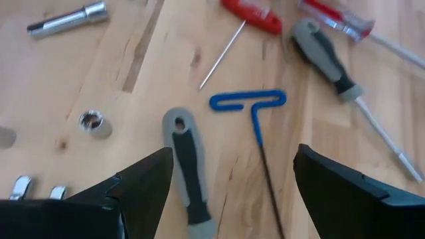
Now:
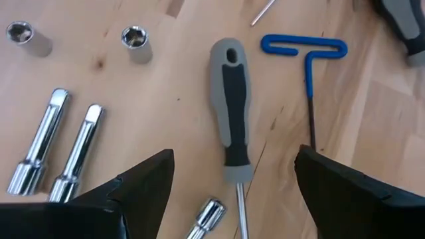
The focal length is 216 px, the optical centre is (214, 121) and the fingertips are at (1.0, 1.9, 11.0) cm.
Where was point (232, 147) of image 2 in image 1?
[192, 206]
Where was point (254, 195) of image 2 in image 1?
out of view
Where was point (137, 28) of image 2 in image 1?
[92, 112]
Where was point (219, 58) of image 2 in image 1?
[169, 127]
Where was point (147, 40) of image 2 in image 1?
[102, 120]
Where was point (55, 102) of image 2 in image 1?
[18, 190]
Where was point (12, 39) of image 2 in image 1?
out of view
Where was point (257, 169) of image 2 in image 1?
[222, 220]
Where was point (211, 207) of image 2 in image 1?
out of view
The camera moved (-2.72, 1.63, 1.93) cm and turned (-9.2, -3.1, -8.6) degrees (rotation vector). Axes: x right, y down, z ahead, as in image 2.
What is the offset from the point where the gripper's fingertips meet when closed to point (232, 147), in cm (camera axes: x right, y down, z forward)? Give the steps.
Same point in image 1: (192, 206)
Lens distortion: small
With the camera's turn undone = (192, 206) rotated by (9.2, 3.1, 8.6) degrees = (195, 165)
Shift in x = 195 - 232 = -37 px
Pixels from centre = 195 - 214 = -19 px
Depth = (focal length · move right - pixels from centre · move ahead) / shift = (216 · (-2.72) - (-19) · 1.93) / (-37) = (-587.52 - (-36.67)) / (-37) = -550.85 / (-37) = 14.9 cm
Right of the camera = (x - centre x) · depth / focal length = (232 - 214) · 14.9 / 216 = 1.2 cm
Down from the camera = (y - centre y) · depth / focal length = (147 - 121) · 14.9 / 216 = 1.8 cm
From the fingertips = (right, down, depth) - fingertips = (1.2, 1.8, 14.9) - (1.0, 1.9, 11.0) = (0.2, -0.1, 3.9) cm
If I closed now, would that point be between the fingertips? no
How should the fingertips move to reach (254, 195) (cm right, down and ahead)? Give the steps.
Same point in image 1: out of view, so can't triangulate
Depth by eye ≈ 16.4 cm
Right of the camera = (x - centre x) · depth / focal length = (254 - 214) · 16.4 / 216 = 3.0 cm
Down from the camera = (y - centre y) · depth / focal length = (195 - 121) · 16.4 / 216 = 5.6 cm
From the fingertips = (right, down, depth) - fingertips = (3.0, 5.6, 16.4) - (1.0, 1.9, 11.0) = (2.0, 3.7, 5.4) cm
If I closed now, would that point be between the fingertips? no
